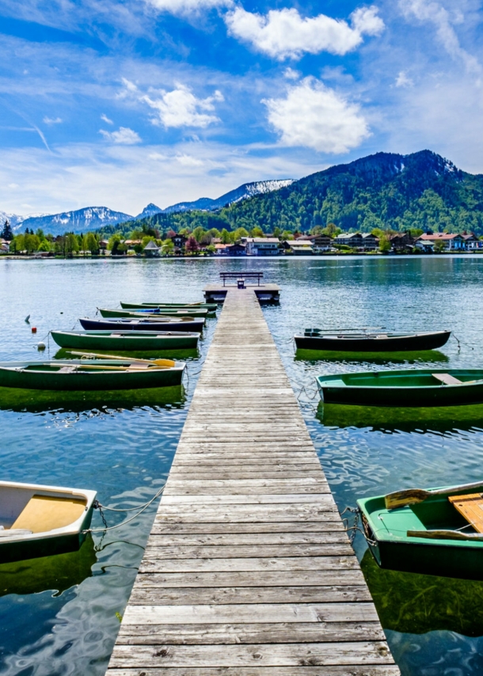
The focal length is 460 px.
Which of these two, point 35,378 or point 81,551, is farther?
point 35,378

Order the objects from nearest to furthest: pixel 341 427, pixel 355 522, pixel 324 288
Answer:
1. pixel 355 522
2. pixel 341 427
3. pixel 324 288

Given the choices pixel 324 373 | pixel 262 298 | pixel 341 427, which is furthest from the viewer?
pixel 262 298

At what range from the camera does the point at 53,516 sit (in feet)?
28.0

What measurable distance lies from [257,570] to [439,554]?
307cm

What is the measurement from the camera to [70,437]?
14.8 meters

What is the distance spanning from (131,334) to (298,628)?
75.1ft

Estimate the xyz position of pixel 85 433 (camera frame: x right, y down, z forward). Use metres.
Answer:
(-5.17, 3.15, 15.12)

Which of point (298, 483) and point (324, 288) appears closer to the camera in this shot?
point (298, 483)

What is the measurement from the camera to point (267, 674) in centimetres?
474

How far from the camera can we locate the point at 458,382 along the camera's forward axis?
1633cm

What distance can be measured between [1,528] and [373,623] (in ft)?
21.3

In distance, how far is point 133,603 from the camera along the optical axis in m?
5.68

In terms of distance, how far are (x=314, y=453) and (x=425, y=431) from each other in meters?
6.73

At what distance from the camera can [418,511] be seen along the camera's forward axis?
855 cm

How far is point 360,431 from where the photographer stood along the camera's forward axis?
15.2m

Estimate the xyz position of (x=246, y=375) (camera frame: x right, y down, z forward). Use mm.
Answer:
(185, 1352, 16453)

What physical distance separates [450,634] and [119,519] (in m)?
6.65

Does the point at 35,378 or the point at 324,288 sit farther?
the point at 324,288

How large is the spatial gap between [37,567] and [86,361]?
40.7ft

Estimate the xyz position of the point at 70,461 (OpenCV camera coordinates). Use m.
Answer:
(-4.90, 3.52, 13.09)

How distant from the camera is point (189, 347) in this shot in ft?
83.4

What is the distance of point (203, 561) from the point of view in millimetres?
6535
